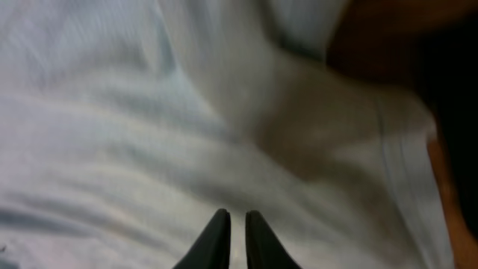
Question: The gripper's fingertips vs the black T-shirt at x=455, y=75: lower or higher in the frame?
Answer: Lower.

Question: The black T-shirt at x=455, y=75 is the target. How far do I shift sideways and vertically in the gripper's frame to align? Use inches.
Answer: right 2.9, up 2.2

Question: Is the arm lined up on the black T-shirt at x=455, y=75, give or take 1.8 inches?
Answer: No.

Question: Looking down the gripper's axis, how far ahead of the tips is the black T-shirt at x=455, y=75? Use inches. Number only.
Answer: 0.3

